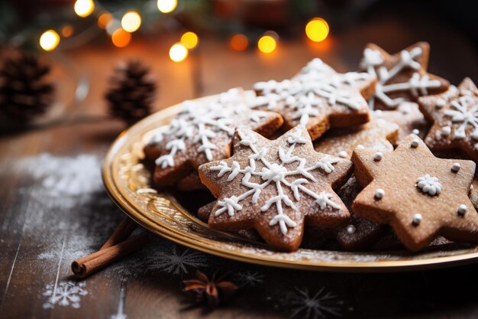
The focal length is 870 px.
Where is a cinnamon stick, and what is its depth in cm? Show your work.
Pixel: (107, 255)
Edges: (73, 271), (147, 236)
Apparent span = √((147 - 73)² + (271 - 236)²) = 82 px
Actual span ≈ 4.5 cm
Distance = focal length × actual span / apparent span = 870 × 4.5 / 82 = 47.7 cm
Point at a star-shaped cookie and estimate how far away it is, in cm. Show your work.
Pixel: (276, 187)
Edges: (201, 180), (339, 187)
Apparent span = √((339 - 201)² + (187 - 180)²) = 138 px
Actual span ≈ 7.3 cm
Distance = focal length × actual span / apparent span = 870 × 7.3 / 138 = 46.0 cm
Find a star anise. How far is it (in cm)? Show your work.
Pixel: (209, 288)
Edges: (184, 287), (236, 290)
Apparent span = √((236 - 184)² + (290 - 287)²) = 52 px
Actual span ≈ 2.7 cm
Distance = focal length × actual span / apparent span = 870 × 2.7 / 52 = 45.2 cm
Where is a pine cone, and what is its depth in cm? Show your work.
Pixel: (131, 92)
Edges: (127, 123), (135, 60)
Apparent span = √((135 - 127)² + (123 - 60)²) = 64 px
Actual span ≈ 4.8 cm
Distance = focal length × actual span / apparent span = 870 × 4.8 / 64 = 65.2 cm
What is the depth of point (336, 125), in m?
0.52
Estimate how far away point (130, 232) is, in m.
0.51
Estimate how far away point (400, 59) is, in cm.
56.4
